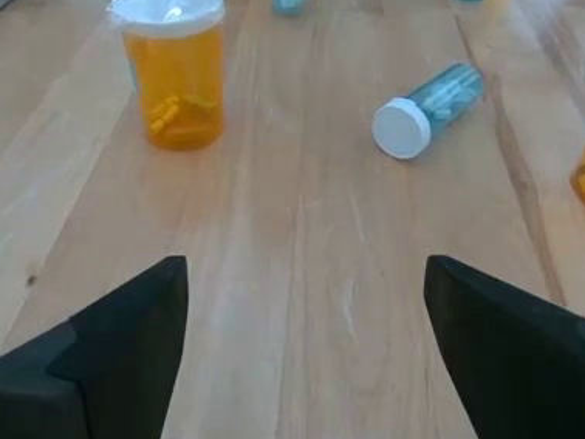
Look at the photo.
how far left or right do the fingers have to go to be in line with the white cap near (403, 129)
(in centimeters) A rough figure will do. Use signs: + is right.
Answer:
5
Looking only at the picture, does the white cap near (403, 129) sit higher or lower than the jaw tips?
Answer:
higher
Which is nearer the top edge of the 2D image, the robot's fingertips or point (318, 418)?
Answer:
the robot's fingertips
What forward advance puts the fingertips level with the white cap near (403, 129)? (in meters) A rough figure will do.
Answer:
0.12
